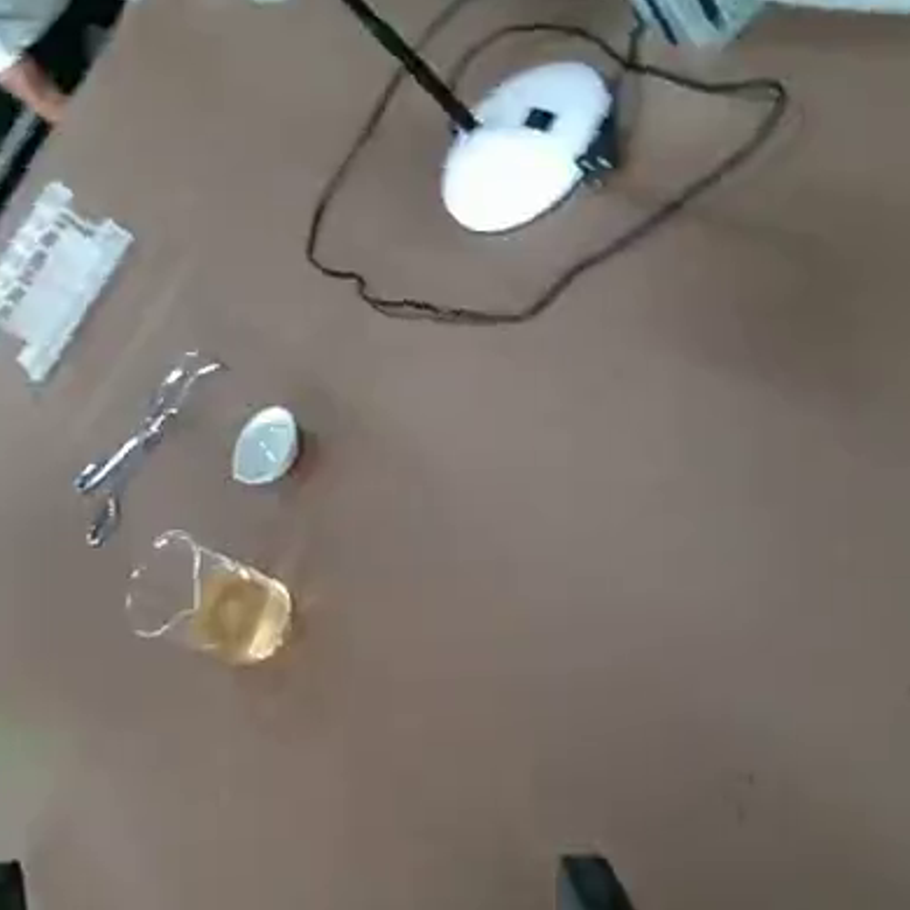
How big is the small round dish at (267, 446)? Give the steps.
Real size ≈ 6.4 cm
Opposite edges: (261, 484), (272, 408)
Apparent size = √((272 - 261)² + (484 - 408)²) = 77 px
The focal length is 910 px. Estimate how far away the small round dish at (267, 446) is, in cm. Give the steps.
Distance from the camera = focal length · real size / apparent size = 910 · 6.4 / 77 = 75.6 cm
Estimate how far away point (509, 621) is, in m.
0.543
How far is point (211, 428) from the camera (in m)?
0.840
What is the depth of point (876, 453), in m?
0.433
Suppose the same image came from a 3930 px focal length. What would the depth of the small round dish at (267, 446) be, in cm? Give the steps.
Distance from the camera = focal length · real size / apparent size = 3930 · 6.4 / 77 = 326.6 cm
